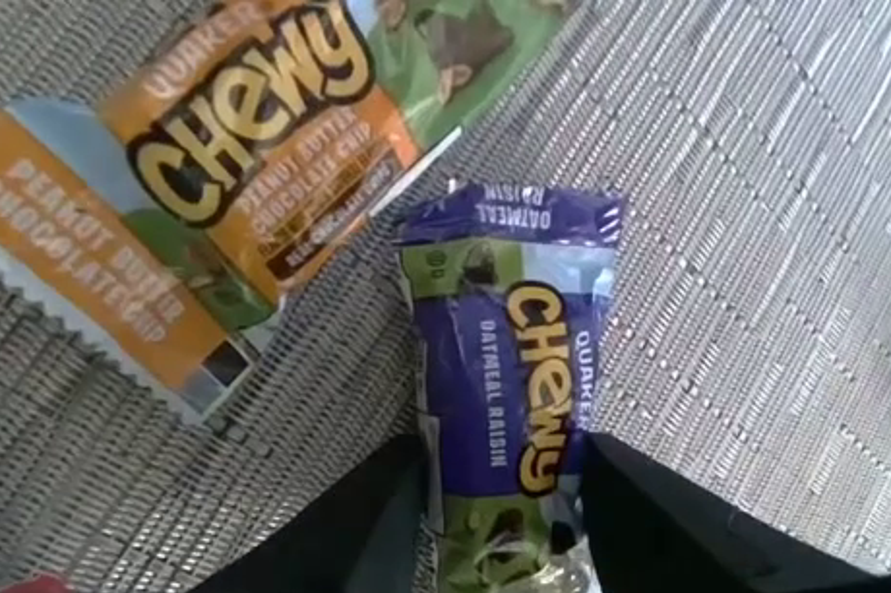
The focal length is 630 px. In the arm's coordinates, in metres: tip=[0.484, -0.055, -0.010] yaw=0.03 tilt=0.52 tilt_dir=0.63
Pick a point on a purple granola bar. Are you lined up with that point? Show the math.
Purple granola bar: pixel (510, 417)
Where the gripper would land: (501, 457)
Error right in the picture ≈ -0.009 m
Error up in the picture ≈ 0.010 m
Picture right, in the arm's axes = (cos(yaw), sin(yaw)) = (cos(0.03), sin(0.03)) = (1.000, 0.030)
Picture up, in the arm's axes = (-sin(yaw), cos(yaw)) = (-0.030, 1.000)
Move = error right × picture right + error up × picture up = -0.009 × (1.000, 0.030) + 0.010 × (-0.030, 1.000) = (-0.009, 0.010) m
Goal = tip + move = (0.484, -0.055) + (-0.009, 0.010) = (0.475, -0.045) m
Distance to move = √((-0.009)² + 0.010²) = 0.013 m
Lined up (within 0.02 m)? 0.013 < 0.02, so yes
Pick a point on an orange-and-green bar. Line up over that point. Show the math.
Orange-and-green bar: pixel (196, 136)
Where the gripper would land: (501, 457)
Error right in the picture ≈ -0.049 m
Error up in the picture ≈ 0.046 m
Picture right, in the arm's axes = (cos(yaw), sin(yaw)) = (cos(0.03), sin(0.03)) = (1.000, 0.030)
Picture up, in the arm's axes = (-sin(yaw), cos(yaw)) = (-0.030, 1.000)
Move = error right × picture right + error up × picture up = -0.049 × (1.000, 0.030) + 0.046 × (-0.030, 1.000) = (-0.050, 0.045) m
Goal = tip + move = (0.484, -0.055) + (-0.050, 0.045) = (0.434, -0.010) m
Distance to move = √((-0.050)² + 0.045²) = 0.067 m
Lined up before moving (within 0.02 m)? 0.067 ≥ 0.02, so no
